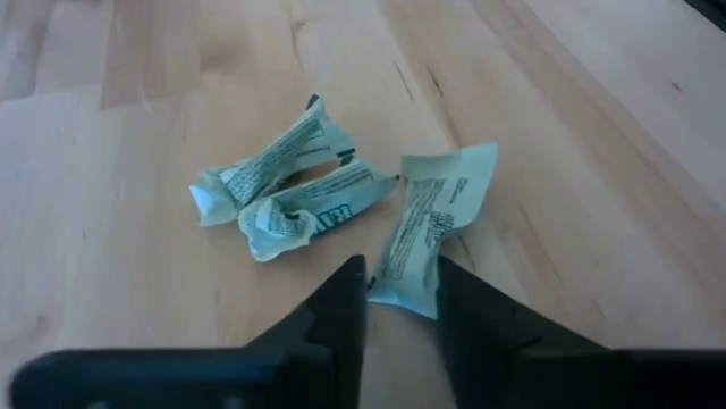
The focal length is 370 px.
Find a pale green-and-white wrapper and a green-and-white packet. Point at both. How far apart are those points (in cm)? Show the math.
Pale green-and-white wrapper: at (293, 215), depth: about 11.1 cm
Green-and-white packet: at (449, 177), depth: about 11.1 cm
Difference in the image plane: about 4.9 cm
Depth difference = 11.1 - 11.1 = 0.0 cm
Total distance = sqrt(difference in the image plane^2 + depth difference^2) = sqrt(4.9^2 + 0.0^2) = 4.9 cm
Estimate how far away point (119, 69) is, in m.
0.167
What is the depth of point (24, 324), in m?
0.109
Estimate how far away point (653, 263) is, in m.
0.110
